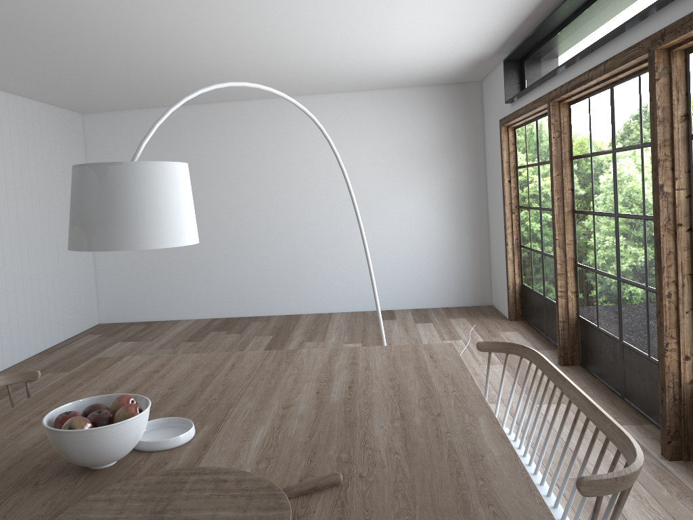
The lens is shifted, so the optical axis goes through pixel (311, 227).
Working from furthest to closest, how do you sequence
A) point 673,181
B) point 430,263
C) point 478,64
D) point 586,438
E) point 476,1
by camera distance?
point 430,263, point 478,64, point 476,1, point 586,438, point 673,181

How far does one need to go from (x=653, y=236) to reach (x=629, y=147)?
606mm

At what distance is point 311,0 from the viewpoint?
13.2ft

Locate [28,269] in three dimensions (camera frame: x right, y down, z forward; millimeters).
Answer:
(-3102, 451, 6551)

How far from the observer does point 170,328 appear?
24.8ft

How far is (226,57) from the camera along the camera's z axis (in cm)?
546

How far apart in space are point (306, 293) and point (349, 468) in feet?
20.3

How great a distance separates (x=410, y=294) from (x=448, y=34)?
363 centimetres

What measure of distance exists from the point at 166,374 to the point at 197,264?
529cm

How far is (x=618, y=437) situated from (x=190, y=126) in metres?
6.94

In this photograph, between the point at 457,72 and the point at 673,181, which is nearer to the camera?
the point at 673,181

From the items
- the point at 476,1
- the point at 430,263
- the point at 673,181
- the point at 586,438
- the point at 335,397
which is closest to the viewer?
the point at 335,397

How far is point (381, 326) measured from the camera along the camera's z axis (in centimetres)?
311

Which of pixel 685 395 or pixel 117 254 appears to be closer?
pixel 685 395

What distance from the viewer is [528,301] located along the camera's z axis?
6462 mm

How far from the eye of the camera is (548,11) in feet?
15.3

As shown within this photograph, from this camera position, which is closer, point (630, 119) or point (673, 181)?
point (673, 181)

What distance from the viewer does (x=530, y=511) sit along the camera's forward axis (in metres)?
1.41

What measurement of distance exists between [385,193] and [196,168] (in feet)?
8.22

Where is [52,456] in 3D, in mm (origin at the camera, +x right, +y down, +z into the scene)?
(-829, 732, 1915)

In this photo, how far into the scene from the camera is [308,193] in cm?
780

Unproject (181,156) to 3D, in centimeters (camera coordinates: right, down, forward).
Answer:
(-174, -95, 792)

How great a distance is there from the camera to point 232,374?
271 cm
